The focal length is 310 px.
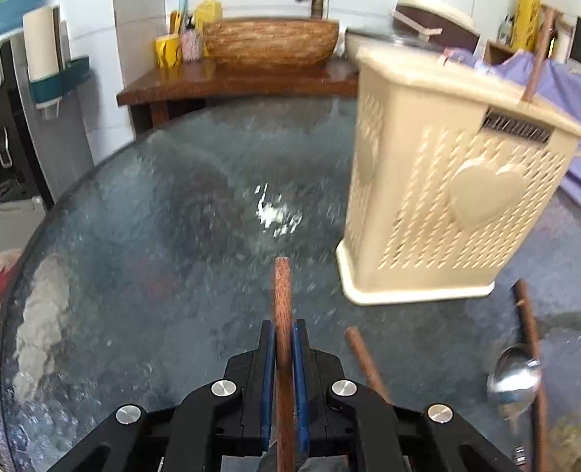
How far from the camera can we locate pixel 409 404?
0.524 ft

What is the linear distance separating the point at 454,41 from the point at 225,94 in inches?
29.57

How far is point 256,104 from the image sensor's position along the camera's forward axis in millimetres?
523

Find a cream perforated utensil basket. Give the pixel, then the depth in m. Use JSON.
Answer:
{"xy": [446, 192], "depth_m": 0.148}

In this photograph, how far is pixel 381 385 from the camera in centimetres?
16.8

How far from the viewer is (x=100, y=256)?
0.789ft

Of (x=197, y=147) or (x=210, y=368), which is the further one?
(x=197, y=147)

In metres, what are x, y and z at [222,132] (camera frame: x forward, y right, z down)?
(0.426, -0.099, -0.151)

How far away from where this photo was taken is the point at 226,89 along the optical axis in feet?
2.221

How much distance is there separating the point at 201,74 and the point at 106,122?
1.051 ft

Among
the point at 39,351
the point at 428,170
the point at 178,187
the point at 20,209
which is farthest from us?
the point at 20,209

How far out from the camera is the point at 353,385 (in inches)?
3.04

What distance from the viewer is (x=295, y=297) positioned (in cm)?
22.0

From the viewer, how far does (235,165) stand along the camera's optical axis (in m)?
0.356

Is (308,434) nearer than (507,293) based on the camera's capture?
Yes

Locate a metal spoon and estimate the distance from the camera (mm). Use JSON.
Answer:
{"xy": [513, 376], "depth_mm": 146}

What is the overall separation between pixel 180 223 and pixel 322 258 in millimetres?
135

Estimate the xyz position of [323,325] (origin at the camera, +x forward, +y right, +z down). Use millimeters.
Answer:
(203, 22, 61)

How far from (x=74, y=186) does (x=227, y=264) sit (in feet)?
0.854

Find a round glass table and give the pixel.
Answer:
[164,222]
